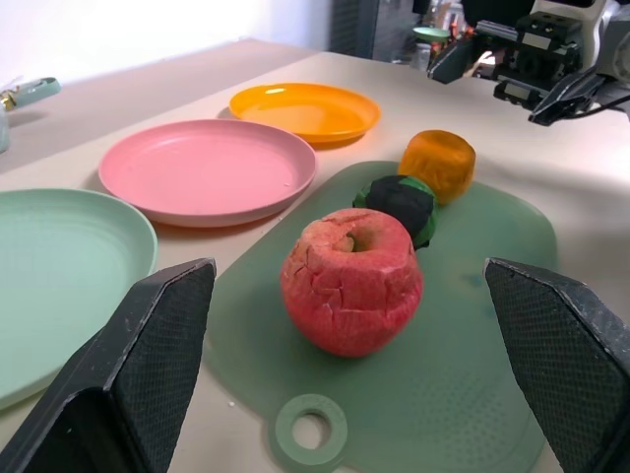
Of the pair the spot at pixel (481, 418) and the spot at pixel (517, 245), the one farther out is the spot at pixel (517, 245).
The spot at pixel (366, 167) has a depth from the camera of 42 cm.
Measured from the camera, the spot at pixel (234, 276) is 27 cm away.
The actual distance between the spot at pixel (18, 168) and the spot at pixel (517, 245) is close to 47 cm.
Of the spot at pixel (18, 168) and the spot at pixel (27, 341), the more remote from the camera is the spot at pixel (18, 168).
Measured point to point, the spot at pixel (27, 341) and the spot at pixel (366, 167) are 32 cm apart.
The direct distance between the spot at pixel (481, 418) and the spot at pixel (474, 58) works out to 27 cm.
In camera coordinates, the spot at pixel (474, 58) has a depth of 31 cm.
